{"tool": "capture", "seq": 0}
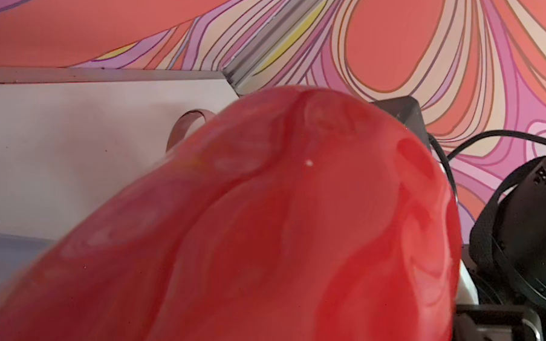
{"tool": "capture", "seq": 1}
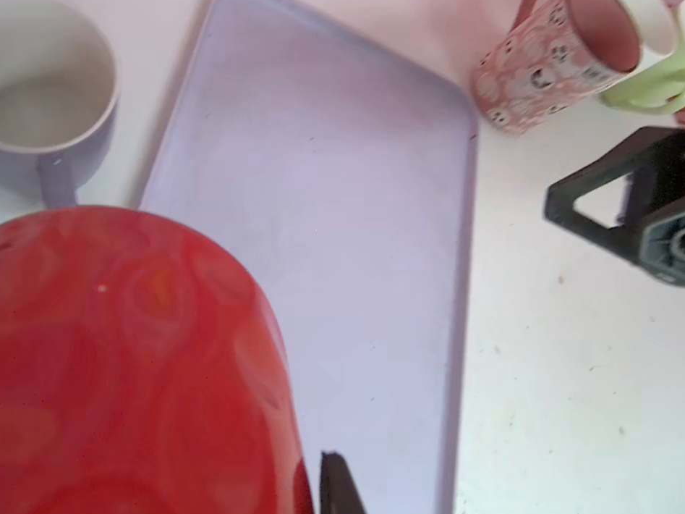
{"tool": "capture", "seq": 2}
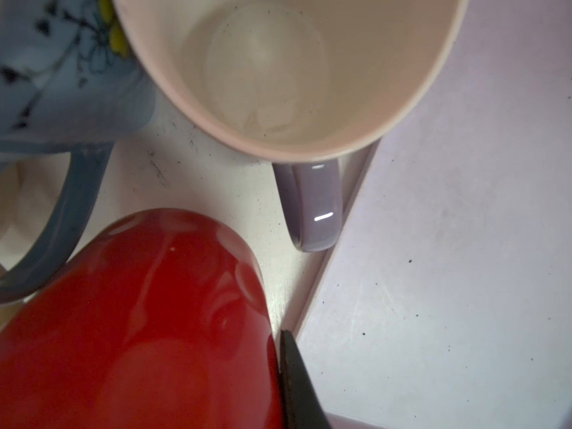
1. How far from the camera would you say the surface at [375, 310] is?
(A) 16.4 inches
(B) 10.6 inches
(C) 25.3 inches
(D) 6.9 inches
D
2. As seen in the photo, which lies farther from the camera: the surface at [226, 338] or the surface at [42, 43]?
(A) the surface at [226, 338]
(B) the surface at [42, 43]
A
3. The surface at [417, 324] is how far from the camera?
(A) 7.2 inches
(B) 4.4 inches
A
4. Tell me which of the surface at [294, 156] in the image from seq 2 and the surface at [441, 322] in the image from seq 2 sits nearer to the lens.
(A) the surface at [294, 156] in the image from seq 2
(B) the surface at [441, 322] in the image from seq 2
A
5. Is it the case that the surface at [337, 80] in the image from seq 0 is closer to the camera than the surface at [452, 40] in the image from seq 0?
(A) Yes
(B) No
B
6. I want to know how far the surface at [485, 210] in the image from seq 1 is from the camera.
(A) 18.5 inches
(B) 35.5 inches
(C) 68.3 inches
A
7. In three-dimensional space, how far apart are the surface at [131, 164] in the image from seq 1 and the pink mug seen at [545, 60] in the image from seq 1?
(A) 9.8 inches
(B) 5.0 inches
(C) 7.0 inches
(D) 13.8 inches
D
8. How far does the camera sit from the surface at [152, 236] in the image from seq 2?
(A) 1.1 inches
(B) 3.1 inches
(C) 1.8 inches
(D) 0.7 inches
B
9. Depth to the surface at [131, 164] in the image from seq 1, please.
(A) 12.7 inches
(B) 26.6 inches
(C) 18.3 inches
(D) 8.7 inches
A
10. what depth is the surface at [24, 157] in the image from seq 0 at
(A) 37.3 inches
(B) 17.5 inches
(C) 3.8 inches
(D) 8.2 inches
B
